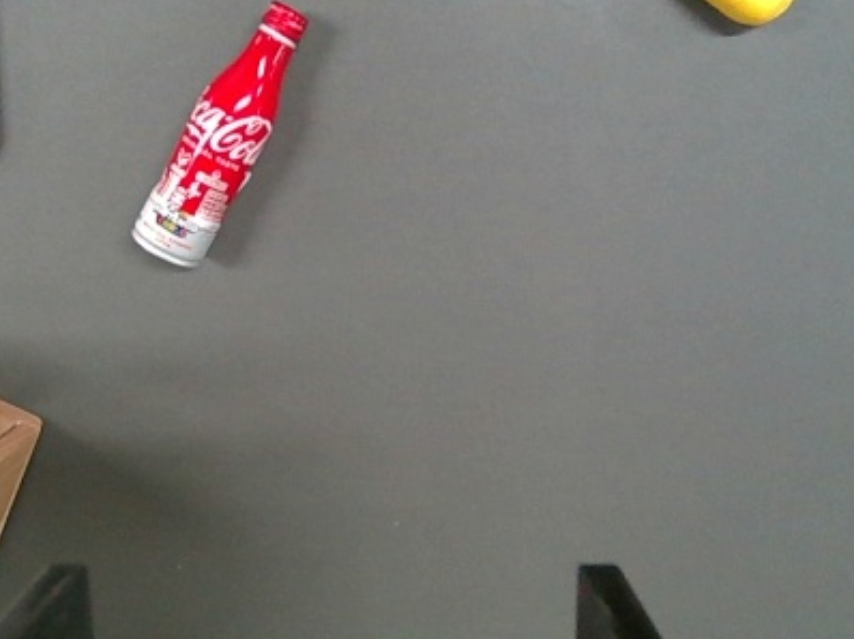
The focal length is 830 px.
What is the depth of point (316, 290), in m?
0.611
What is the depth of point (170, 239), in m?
0.557
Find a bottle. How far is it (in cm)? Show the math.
Position in the image: (226, 134)
Edges: (162, 258), (291, 6)
Apparent size = sqrt((291 - 162)^2 + (258 - 6)^2) = 283 px
Real size: about 18.8 cm
Distance from the camera = focal length * real size / apparent size = 830 * 18.8 / 283 = 55.1 cm
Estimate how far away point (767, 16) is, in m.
0.534
